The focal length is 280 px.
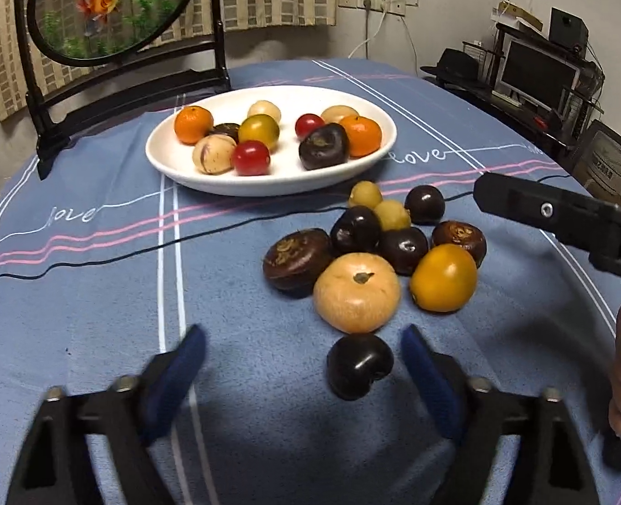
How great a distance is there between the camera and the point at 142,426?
5.4cm

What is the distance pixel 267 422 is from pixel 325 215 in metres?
0.148

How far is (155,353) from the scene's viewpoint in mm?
130

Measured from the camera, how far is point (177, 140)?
27.3 cm

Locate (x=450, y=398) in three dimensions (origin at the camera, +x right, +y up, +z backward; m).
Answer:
(0.041, -0.043, -0.067)

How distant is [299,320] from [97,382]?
0.127 meters

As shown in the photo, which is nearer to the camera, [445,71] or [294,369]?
[294,369]

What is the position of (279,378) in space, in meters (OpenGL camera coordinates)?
(-0.015, -0.062, -0.127)

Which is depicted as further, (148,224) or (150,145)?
(150,145)

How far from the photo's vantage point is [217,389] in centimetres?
12.1

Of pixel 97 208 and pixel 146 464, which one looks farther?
pixel 97 208

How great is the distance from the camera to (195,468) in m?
0.091

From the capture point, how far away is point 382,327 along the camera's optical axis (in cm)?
14.7

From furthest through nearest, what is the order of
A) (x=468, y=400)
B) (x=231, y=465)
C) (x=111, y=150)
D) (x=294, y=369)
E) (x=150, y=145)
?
(x=111, y=150) → (x=150, y=145) → (x=294, y=369) → (x=231, y=465) → (x=468, y=400)

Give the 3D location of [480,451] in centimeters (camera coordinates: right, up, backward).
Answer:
(4.0, -4.6, -4.3)

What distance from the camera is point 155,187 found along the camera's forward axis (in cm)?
23.2

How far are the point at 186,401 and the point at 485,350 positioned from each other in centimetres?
16.3

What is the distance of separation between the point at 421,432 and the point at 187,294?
151 millimetres

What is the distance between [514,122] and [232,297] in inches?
45.90

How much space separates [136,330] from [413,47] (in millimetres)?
1497

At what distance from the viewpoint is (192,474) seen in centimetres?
8.8

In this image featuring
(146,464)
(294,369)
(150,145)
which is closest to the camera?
(146,464)

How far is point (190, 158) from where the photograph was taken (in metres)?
0.257
